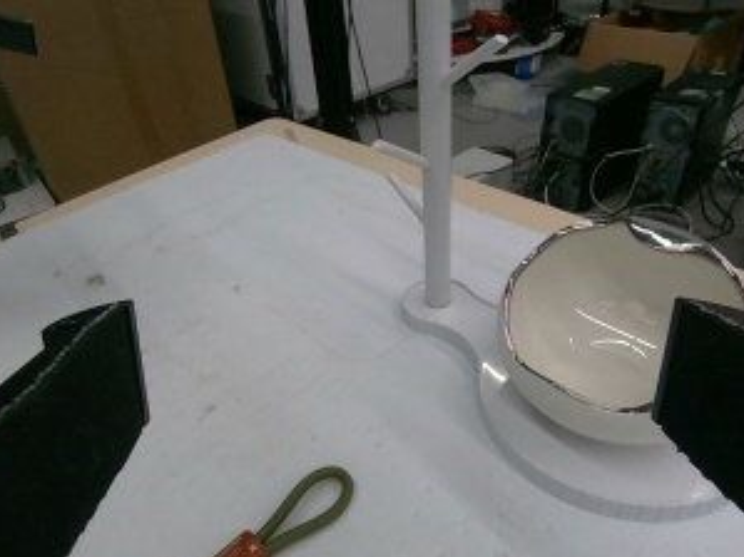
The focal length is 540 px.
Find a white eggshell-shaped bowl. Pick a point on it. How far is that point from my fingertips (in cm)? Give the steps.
Where the fingertips would meet: pixel (383, 329), depth ≈ 11.2 cm
White eggshell-shaped bowl: pixel (598, 282), depth ≈ 34.7 cm
Ahead = object depth − fingertip depth = 34.7 − 11.2 = 23.5 cm
Right of the fingertips ≈ 15.7 cm
Down from the fingertips ≈ -1.6 cm
Distance = √(ahead² + right² + down²) = √(23.5² + 15.7² + (-1.6)²) = 28.3 cm
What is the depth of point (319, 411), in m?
0.380
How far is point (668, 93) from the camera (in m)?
1.529
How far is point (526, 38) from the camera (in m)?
2.694
